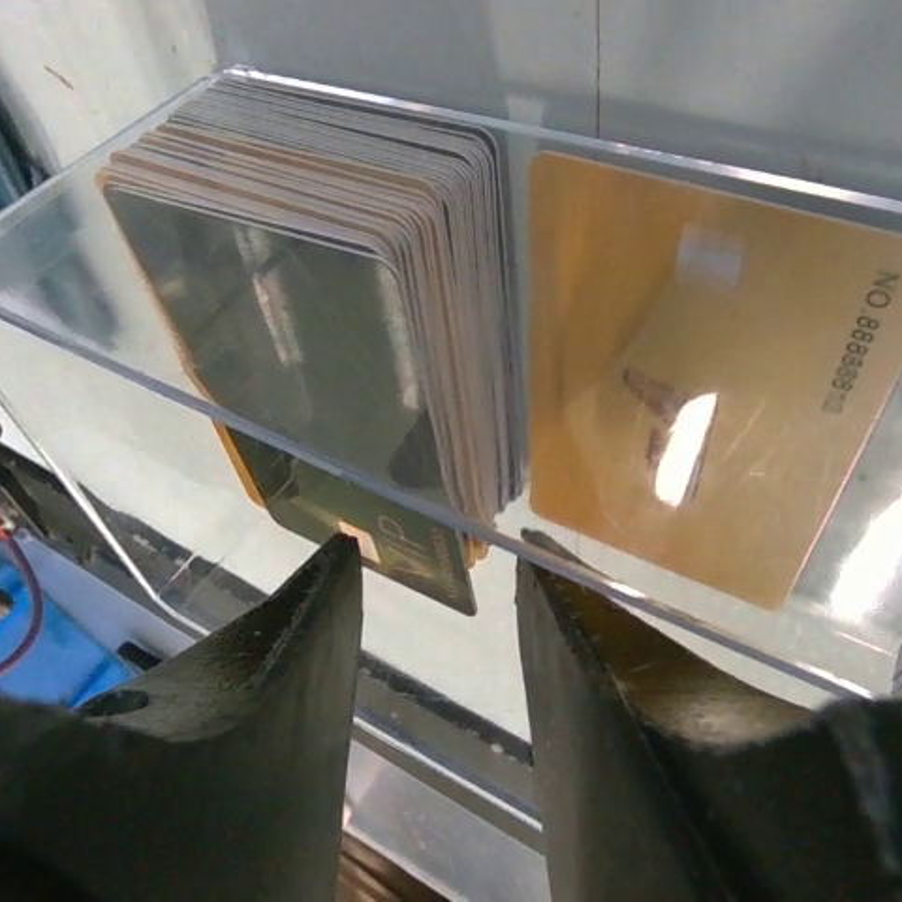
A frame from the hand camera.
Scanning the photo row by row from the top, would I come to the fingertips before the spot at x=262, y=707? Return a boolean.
True
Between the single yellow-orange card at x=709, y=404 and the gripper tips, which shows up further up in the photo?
The single yellow-orange card at x=709, y=404
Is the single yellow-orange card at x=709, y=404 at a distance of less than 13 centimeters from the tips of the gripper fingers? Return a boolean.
True
